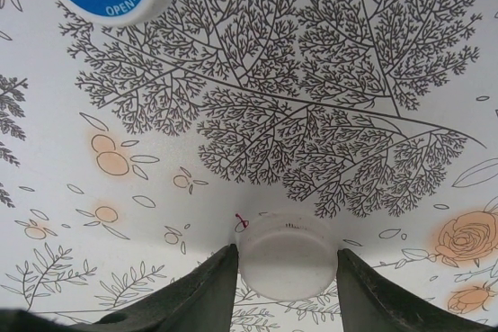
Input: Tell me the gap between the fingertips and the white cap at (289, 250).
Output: 0.6 in
